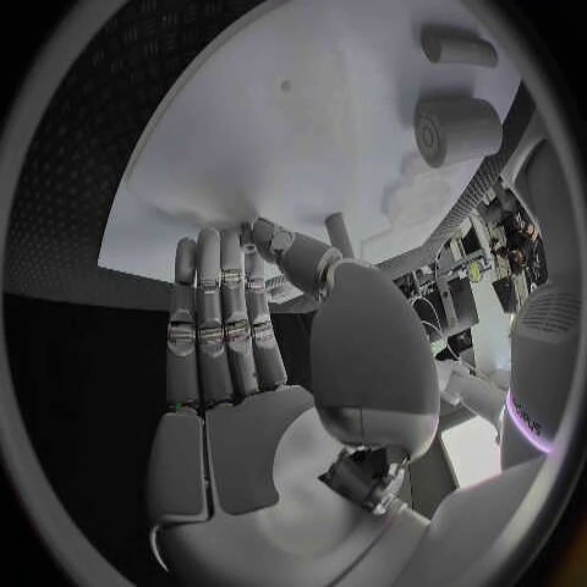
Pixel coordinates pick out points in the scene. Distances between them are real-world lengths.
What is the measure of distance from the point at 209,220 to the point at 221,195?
0.023 meters

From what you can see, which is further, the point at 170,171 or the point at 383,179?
the point at 383,179

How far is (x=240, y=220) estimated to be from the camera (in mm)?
115

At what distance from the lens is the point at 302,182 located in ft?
0.323

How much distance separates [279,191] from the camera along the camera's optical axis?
0.329 ft

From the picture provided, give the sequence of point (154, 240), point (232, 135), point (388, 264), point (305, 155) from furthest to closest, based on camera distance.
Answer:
point (388, 264) → point (154, 240) → point (305, 155) → point (232, 135)

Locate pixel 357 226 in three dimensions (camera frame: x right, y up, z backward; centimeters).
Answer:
(7.9, 6.2, -17.5)

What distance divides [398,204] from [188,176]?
0.620ft

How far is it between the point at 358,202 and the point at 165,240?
6.62 inches

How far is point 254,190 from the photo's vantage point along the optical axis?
9.4cm

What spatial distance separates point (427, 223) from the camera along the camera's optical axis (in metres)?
0.200

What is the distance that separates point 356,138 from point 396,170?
5.5 centimetres

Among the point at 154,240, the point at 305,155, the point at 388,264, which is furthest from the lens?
the point at 388,264

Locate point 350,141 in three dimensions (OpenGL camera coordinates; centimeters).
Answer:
(3.6, 7.2, -7.8)

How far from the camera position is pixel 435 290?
39.98 inches

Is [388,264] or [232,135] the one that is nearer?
[232,135]

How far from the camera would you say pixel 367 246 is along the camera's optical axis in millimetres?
229

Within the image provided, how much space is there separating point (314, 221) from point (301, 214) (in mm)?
20

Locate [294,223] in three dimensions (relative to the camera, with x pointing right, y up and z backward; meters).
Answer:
(0.004, 0.048, -0.136)

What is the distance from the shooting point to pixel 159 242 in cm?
10.7

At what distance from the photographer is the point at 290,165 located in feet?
0.278

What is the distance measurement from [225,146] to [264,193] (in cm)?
3.8
